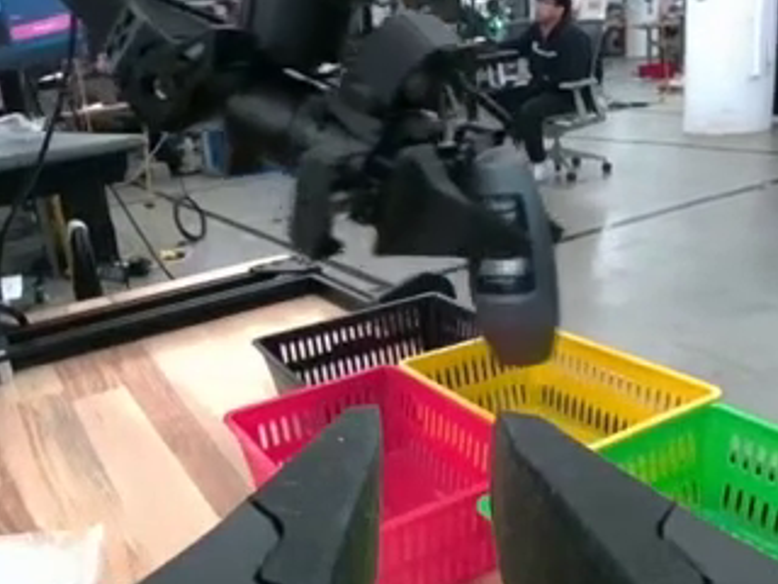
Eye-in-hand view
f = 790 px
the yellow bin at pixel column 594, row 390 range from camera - 484 millimeters.
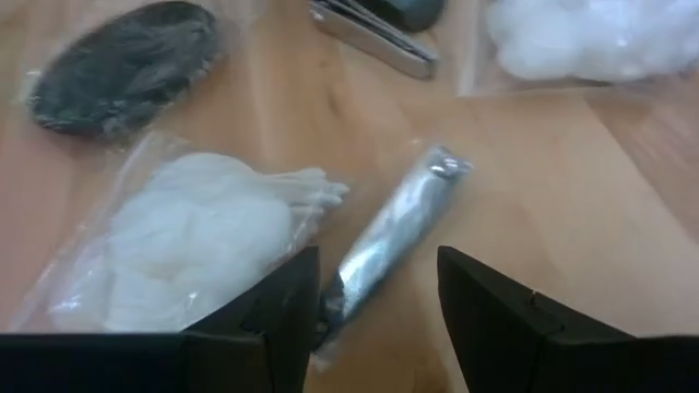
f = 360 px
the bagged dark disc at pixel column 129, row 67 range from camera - 174 millimeters.
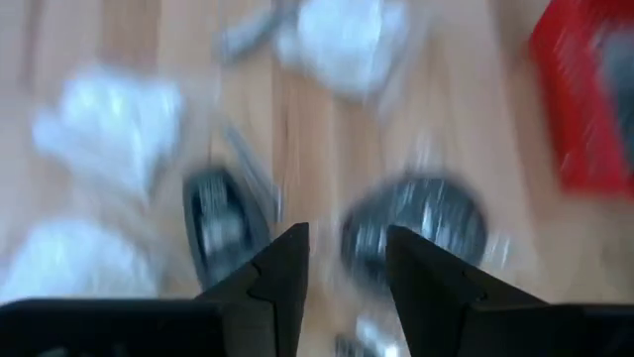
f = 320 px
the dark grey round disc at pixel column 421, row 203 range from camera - 210 millimeters.
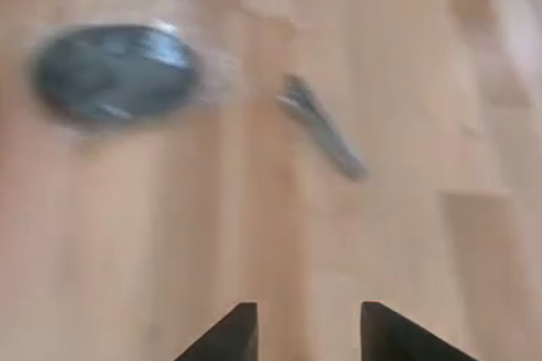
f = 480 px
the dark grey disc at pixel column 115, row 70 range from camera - 295 millimeters.
